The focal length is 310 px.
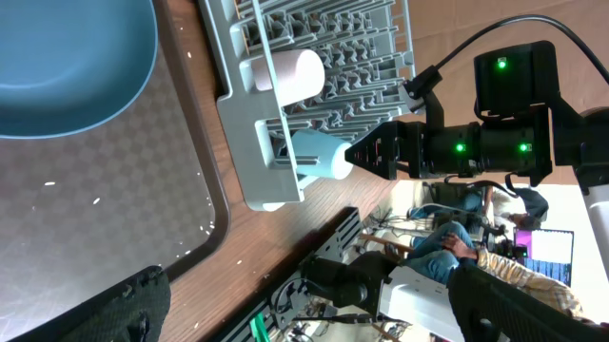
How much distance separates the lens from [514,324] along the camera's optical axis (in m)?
0.064

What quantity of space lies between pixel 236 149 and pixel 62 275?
0.223 meters

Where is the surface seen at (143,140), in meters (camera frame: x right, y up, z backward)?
(-0.173, 0.033, -0.325)

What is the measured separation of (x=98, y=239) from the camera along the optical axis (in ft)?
0.963

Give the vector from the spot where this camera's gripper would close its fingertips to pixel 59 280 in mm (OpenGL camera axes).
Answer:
(-218, -63, -175)

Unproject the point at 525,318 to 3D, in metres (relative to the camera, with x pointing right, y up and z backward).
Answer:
(0.045, -0.030, -0.063)

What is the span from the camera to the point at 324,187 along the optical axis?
607 mm

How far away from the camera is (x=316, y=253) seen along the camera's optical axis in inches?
21.65

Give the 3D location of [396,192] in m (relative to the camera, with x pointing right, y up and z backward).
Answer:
(0.941, -0.219, -3.255)

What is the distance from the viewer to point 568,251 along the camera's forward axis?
96.83 inches

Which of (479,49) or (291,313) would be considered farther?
(479,49)

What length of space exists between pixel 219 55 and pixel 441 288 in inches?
16.34

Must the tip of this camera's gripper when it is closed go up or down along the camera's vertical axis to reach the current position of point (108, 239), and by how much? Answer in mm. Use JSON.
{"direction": "down", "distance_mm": 33}

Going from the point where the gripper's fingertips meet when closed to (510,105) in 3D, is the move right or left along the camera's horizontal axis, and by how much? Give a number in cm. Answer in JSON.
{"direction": "right", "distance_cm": 19.8}

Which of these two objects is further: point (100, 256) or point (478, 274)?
point (100, 256)

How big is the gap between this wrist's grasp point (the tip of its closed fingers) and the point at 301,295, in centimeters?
45.2

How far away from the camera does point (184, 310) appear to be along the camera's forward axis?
0.371 metres

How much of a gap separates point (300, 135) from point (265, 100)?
0.135 metres

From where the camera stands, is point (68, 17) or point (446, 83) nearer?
point (68, 17)

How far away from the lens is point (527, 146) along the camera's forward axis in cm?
29.6

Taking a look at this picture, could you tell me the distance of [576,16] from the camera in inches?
24.55

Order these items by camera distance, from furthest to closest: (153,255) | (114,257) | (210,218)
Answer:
(210,218)
(153,255)
(114,257)

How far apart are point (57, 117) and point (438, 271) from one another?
1.558ft

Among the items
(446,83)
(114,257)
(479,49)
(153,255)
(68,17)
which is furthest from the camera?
(446,83)

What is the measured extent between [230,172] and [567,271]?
3141 mm

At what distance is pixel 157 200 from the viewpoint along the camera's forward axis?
0.339 m

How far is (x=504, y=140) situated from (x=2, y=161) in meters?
0.441
